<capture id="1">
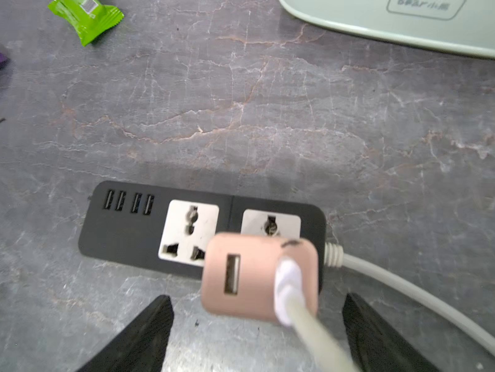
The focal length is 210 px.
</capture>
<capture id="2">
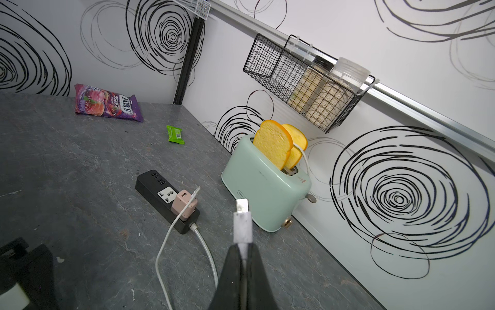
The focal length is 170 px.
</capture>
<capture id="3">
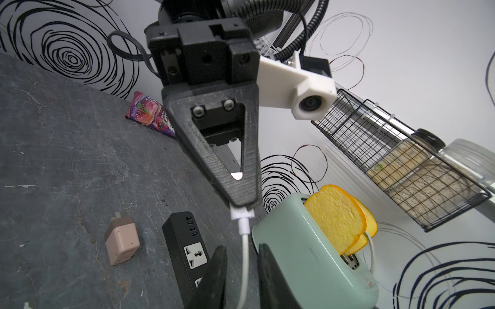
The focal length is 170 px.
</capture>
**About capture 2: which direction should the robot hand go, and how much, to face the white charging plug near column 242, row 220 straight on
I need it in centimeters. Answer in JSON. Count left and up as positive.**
{"left_cm": 0.1, "up_cm": 1.6}

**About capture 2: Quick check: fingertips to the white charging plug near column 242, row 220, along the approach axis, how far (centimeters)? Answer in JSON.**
{"value_cm": 0.6}

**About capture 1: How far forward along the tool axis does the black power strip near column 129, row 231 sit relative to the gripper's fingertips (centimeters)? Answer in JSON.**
{"value_cm": 4.4}

